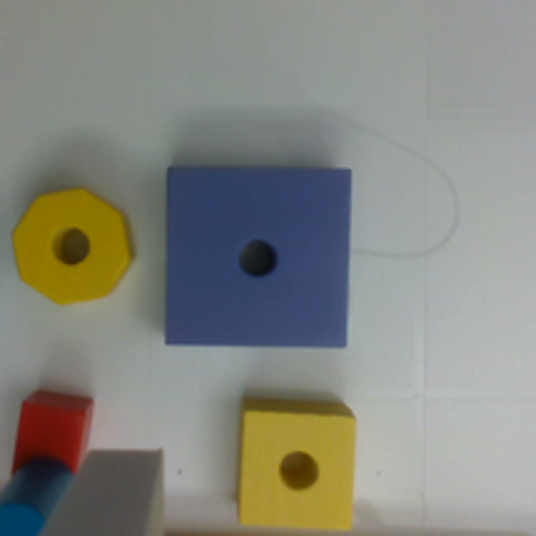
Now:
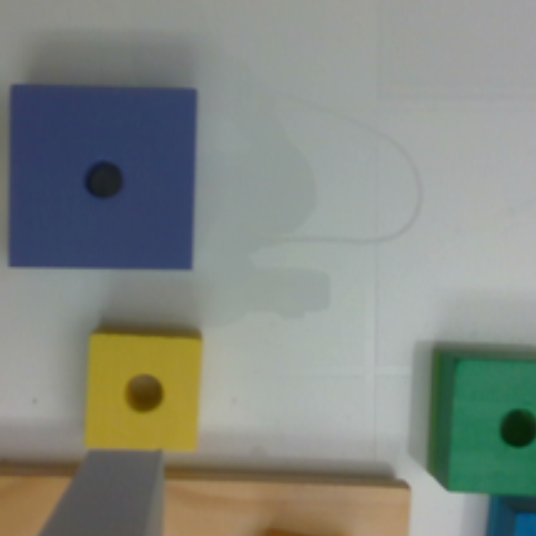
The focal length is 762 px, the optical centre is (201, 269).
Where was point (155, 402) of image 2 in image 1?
[310, 479]
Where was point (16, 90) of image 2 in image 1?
[172, 173]
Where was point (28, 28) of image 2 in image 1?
[176, 107]
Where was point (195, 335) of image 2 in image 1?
[347, 411]
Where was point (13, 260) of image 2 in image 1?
[170, 338]
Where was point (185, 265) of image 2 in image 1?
[340, 343]
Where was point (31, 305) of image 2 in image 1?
[176, 377]
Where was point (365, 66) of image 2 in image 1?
[509, 139]
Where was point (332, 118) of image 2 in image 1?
[476, 191]
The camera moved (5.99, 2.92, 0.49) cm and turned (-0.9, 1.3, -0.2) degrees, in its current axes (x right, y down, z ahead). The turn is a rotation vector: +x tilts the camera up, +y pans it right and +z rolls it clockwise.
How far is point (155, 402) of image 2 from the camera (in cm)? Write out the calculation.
Match in image 1: (310, 479)
Lens distortion: small
With the camera's turn undone = (310, 479) rotated by (0.9, -1.3, 0.2) degrees = (291, 466)
Parallax in x = 291 - 155 = 136 px
Pixels from centre = 291 - 201 = 90 px
Depth = (focal length · move right - pixels from centre · move ahead) / parallax = (762 · 5.99 - 90 · 0.49) / 136 = (4564.38 - 44.1) / 136 = 4520.28 / 136 = 33.2 cm
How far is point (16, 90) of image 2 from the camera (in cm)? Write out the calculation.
Match in image 1: (172, 173)
Lens distortion: small
With the camera's turn undone = (172, 173) rotated by (0.9, -1.3, 0.2) degrees = (155, 161)
Parallax in x = 155 - 16 = 139 px
Pixels from centre = 155 - 201 = -46 px
Depth = (focal length · move right - pixels from centre · move ahead) / parallax = (762 · 5.99 - (-46) · 0.49) / 139 = (4564.38 - (-22.54)) / 139 = 4586.92 / 139 = 33.0 cm
